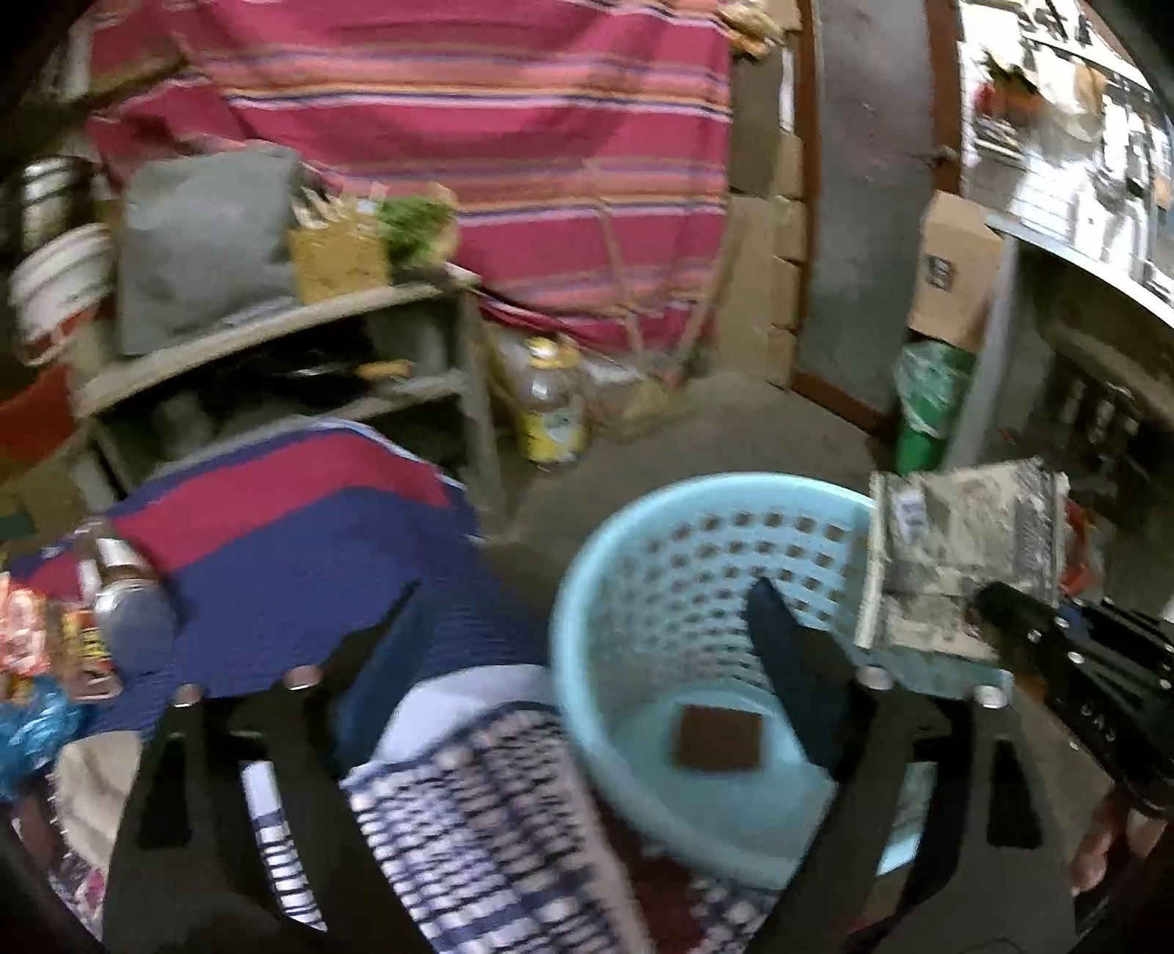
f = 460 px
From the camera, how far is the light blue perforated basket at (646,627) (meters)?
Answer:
0.301 m
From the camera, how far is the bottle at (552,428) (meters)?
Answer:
1.082 m
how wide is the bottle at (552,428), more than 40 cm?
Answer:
No
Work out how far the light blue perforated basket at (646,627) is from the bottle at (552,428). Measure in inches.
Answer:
32.1 in
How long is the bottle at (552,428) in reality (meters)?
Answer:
0.320 m
